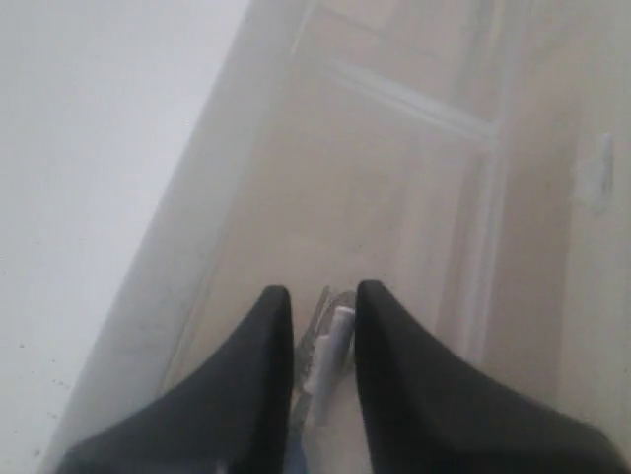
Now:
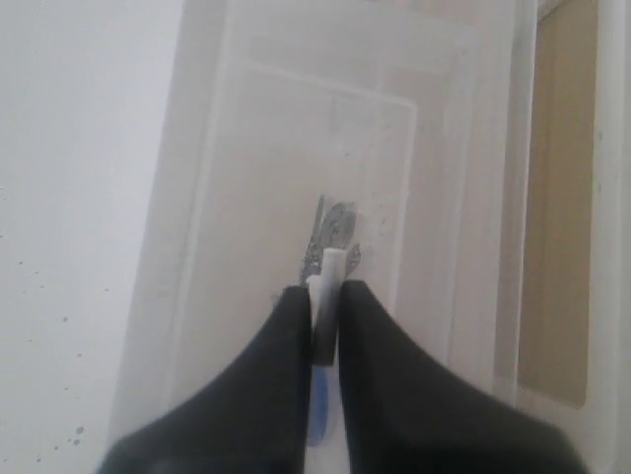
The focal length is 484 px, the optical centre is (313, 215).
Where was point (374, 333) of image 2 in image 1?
on the gripper
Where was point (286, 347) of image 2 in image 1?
on the gripper
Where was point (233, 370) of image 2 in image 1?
on the gripper
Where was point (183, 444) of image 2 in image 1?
on the gripper
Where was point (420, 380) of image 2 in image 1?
on the gripper
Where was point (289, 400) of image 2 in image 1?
on the gripper
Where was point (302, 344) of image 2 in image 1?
on the gripper
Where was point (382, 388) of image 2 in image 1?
on the gripper
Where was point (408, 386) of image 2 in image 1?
on the gripper
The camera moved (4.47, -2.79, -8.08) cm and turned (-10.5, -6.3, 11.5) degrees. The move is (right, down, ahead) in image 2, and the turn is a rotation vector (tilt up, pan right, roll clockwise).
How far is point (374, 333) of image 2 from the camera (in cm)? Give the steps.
Same point in image 1: it moves with the camera, so can't triangulate
Depth ≈ 8.8 cm
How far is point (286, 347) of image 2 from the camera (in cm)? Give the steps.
Same point in image 1: it moves with the camera, so can't triangulate
Depth ≈ 8.5 cm
